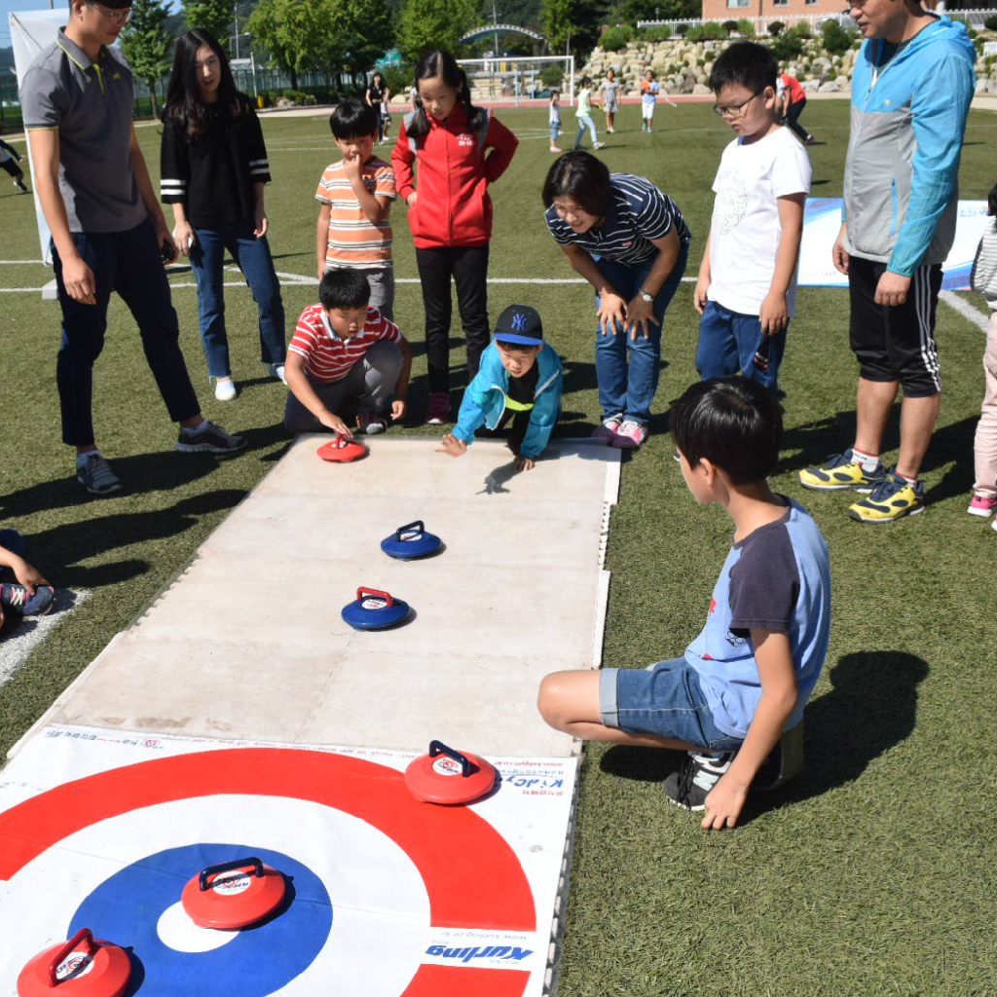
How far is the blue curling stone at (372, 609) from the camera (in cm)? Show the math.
Endpoints: (345, 605), (409, 618)
Real span ~ 24.5 cm
Span in pixels = sqrt((409 - 345)**2 + (618 - 605)**2) = 65 px
Focal length ~ 1100 px
Distance from the camera = focal length * real span / span in pixels = 1100 * 24.5 / 65 = 414.6 cm
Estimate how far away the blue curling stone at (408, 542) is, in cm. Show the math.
Endpoints: (380, 545), (444, 546)
Real span ~ 27.4 cm
Span in pixels = sqrt((444 - 380)**2 + (546 - 545)**2) = 64 px
Distance from the camera = focal length * real span / span in pixels = 1100 * 27.4 / 64 = 470.9 cm
